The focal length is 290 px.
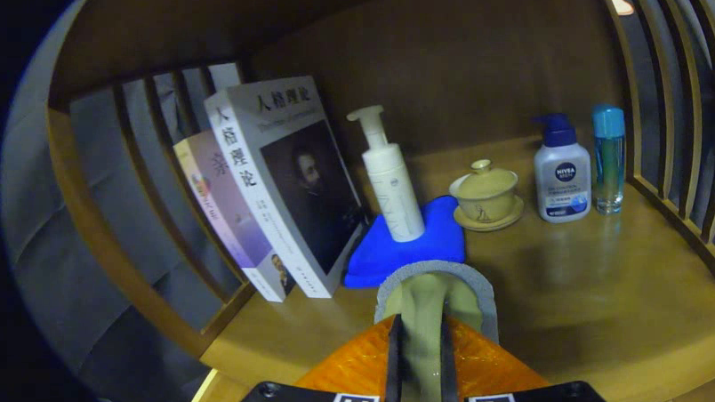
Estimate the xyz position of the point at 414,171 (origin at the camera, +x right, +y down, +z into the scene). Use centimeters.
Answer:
(7.9, -4.8, 40.0)

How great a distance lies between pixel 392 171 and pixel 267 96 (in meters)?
0.163

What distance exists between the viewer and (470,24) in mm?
276

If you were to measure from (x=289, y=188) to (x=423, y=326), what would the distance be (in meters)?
0.211

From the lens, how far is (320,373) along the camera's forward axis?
0.087 meters

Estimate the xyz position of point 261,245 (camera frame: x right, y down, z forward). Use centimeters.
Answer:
(-11.4, 5.7, 32.6)

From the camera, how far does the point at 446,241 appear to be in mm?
287

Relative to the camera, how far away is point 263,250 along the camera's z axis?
12.83 inches

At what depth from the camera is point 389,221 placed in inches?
12.98

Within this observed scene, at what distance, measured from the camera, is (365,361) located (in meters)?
0.096

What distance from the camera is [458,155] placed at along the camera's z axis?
36.5cm

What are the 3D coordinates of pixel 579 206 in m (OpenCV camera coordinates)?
(0.235, 0.007, 0.247)

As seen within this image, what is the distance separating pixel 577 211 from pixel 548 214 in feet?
0.115

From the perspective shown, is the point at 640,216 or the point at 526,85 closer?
the point at 640,216

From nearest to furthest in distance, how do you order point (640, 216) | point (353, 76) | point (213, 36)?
point (640, 216) < point (213, 36) < point (353, 76)

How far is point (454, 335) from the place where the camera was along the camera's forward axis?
0.107 meters

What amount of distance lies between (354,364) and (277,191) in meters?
0.208

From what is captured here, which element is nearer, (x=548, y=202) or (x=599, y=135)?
(x=599, y=135)

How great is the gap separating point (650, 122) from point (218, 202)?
1.608 ft

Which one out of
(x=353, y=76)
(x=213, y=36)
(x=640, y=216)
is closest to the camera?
(x=640, y=216)

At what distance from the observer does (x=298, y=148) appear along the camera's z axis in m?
0.314

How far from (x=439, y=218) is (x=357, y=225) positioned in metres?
0.115
